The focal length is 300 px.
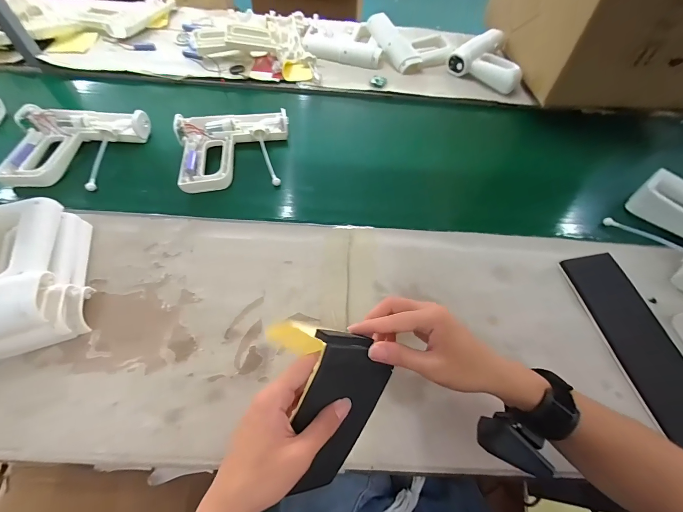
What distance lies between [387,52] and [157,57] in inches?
22.74

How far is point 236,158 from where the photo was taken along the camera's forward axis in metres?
0.591

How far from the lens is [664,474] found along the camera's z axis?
27.7 cm

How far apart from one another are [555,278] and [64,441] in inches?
27.50

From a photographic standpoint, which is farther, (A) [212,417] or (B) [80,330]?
(B) [80,330]

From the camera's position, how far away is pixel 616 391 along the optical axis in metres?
0.403

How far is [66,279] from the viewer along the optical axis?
1.337 ft

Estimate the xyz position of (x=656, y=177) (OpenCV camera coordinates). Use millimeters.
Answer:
(575, -144, 550)

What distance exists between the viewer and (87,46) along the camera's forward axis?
29.95 inches

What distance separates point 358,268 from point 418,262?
0.310ft

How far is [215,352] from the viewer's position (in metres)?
0.404

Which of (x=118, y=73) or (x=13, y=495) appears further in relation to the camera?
(x=118, y=73)

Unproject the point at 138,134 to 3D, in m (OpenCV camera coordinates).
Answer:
(-0.400, -0.239, 0.593)

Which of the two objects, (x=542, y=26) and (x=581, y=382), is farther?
(x=542, y=26)

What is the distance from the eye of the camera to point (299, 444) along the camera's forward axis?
0.243 m

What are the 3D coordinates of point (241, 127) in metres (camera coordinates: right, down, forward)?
(-0.199, -0.257, 0.602)

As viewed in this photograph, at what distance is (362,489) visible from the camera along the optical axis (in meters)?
0.412

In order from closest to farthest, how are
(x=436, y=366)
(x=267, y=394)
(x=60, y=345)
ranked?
(x=267, y=394) < (x=436, y=366) < (x=60, y=345)

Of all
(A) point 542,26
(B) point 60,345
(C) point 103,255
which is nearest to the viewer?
(B) point 60,345

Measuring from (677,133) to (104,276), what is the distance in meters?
1.264

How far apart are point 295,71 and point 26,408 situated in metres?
0.791

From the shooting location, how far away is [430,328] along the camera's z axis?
28.7 cm

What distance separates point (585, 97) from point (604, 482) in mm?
838
